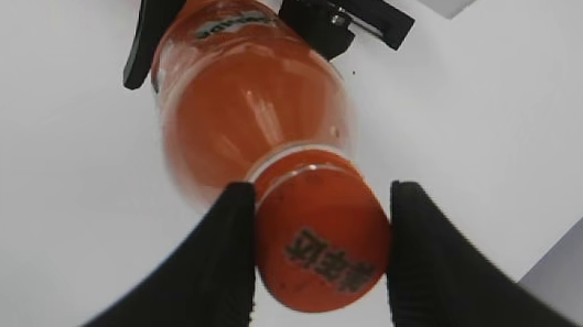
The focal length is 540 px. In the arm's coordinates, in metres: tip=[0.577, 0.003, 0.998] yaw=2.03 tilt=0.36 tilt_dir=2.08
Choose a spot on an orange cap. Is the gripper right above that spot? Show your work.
Orange cap: at (322, 249)
Going straight down, the gripper lands at: (324, 226)
Error right in the picture: about -0.006 m
Error up in the picture: about 0.004 m
Picture right, in the arm's axes = (cos(yaw), sin(yaw)) = (cos(2.03), sin(2.03)) = (-0.443, 0.896)
Picture up, in the arm's axes = (-sin(yaw), cos(yaw)) = (-0.896, -0.443)
Move = error right * picture right + error up * picture up = -0.006 * (-0.443, 0.896) + 0.004 * (-0.896, -0.443) = (-0.001, -0.007) m
Target = tip + move = (0.577, 0.003) + (-0.001, -0.007) = (0.576, -0.004) m
Distance to move = sqrt((-0.001)^2 + (-0.007)^2) = 0.007 m
Lined up (within 0.02 m)? 0.007 < 0.02, so yes
